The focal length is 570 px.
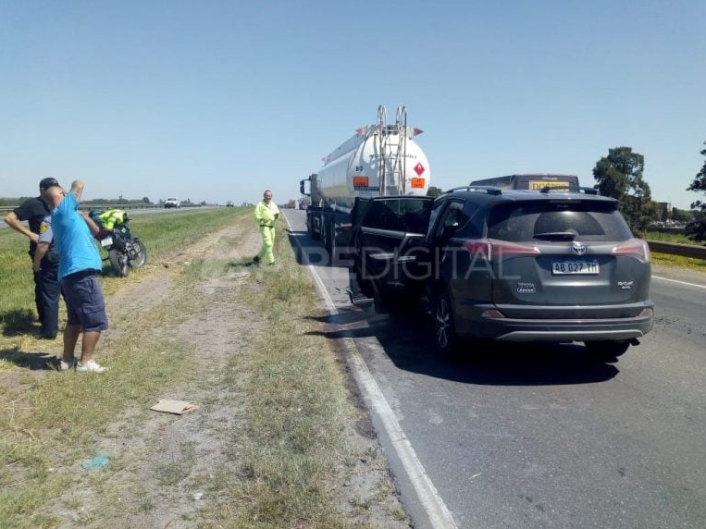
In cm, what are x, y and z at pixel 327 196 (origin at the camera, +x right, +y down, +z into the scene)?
(-96, -253, 2102)

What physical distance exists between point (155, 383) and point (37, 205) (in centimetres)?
307

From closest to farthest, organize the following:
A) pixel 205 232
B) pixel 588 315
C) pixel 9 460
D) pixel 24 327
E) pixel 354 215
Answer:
pixel 9 460 → pixel 588 315 → pixel 24 327 → pixel 354 215 → pixel 205 232

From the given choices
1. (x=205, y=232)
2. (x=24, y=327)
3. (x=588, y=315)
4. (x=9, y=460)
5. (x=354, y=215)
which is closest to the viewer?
(x=9, y=460)

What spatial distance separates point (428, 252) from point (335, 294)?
397 cm

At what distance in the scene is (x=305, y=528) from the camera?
120 inches

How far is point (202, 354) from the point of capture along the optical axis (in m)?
6.40

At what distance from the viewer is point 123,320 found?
7.91 m

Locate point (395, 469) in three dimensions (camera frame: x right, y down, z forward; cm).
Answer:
(29, 138, 381)

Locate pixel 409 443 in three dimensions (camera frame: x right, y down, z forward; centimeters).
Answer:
(42, 134, 423)

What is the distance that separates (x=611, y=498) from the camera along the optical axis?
3.46 metres

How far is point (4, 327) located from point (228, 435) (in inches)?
178

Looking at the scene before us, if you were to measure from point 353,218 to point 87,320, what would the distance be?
21.9ft

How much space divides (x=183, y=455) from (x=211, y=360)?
232 centimetres

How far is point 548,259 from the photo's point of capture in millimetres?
5319

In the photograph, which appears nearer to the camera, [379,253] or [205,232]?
[379,253]

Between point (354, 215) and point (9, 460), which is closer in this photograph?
point (9, 460)

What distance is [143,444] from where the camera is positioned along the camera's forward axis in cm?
407

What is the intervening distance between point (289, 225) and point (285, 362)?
29726mm

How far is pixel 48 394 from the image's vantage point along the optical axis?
4.88m

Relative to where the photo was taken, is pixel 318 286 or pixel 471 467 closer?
pixel 471 467

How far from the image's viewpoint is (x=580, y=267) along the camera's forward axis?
5346 millimetres

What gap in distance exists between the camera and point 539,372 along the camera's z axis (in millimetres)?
5924
